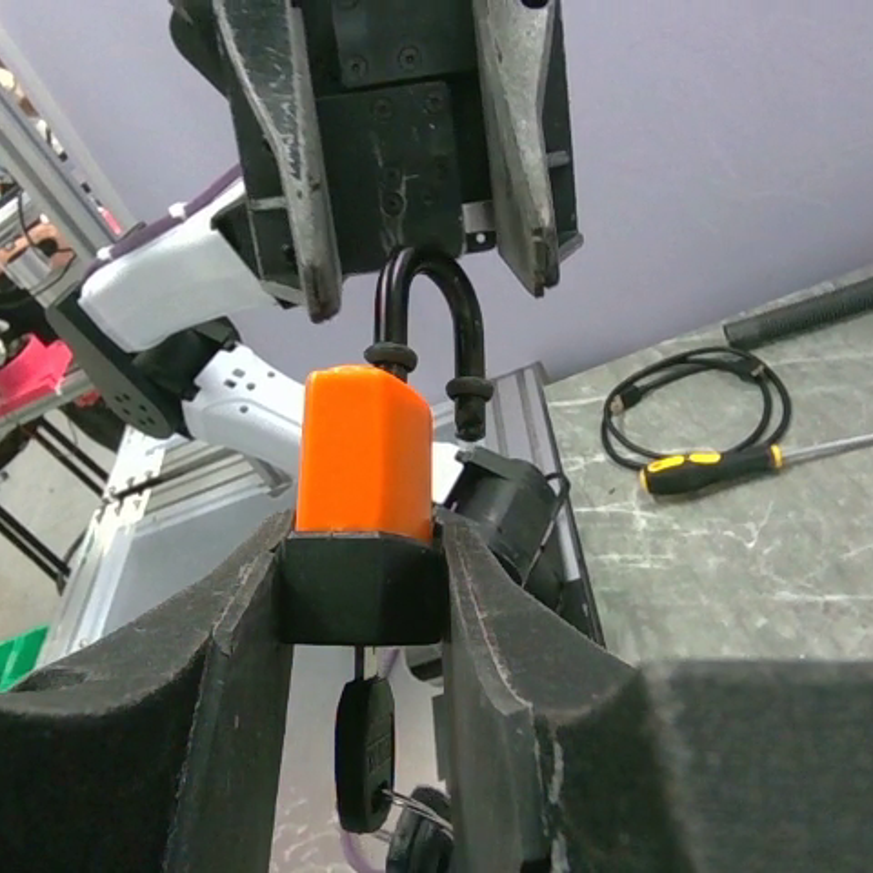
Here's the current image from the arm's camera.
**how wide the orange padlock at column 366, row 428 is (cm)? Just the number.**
2.1

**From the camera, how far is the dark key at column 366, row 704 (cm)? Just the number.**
12.8

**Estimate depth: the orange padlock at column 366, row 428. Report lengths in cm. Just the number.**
11.8

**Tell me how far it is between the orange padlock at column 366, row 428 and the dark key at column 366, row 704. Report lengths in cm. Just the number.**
4.6

